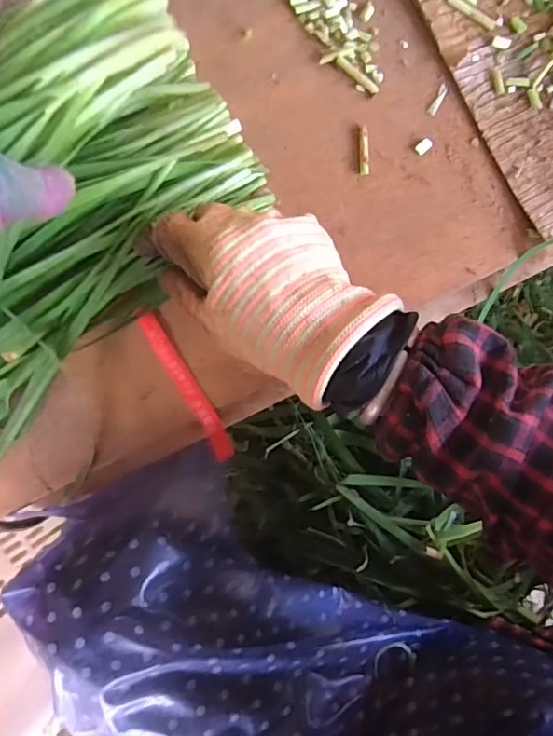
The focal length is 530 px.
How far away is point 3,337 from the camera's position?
1.096ft

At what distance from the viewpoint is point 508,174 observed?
0.356 meters

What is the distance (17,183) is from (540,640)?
439 mm

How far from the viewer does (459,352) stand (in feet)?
0.806

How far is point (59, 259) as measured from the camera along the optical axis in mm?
329

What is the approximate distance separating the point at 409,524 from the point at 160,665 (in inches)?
8.37

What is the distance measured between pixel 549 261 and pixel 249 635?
13.50 inches

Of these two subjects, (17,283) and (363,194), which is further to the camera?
(363,194)

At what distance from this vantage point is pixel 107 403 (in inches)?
14.69

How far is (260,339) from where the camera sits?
270mm

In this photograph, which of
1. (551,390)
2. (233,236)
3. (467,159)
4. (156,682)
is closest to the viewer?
(551,390)

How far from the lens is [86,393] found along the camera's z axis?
374mm

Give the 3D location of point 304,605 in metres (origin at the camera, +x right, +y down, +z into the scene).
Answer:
(0.024, 0.170, 0.383)

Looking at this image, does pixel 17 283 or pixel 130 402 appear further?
pixel 130 402

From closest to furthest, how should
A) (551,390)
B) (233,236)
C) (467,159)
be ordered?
1. (551,390)
2. (233,236)
3. (467,159)

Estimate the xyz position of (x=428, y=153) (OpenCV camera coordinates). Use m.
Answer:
(0.112, -0.156, 0.363)

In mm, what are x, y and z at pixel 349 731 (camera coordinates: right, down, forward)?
(51, 239, 348)

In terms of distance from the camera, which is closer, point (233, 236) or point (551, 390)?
point (551, 390)

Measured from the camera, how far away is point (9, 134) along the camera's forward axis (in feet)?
0.805

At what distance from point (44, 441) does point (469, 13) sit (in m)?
0.418

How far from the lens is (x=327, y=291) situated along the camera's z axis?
26.8 centimetres

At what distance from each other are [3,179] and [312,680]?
1.098ft

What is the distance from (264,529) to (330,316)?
11.42 inches
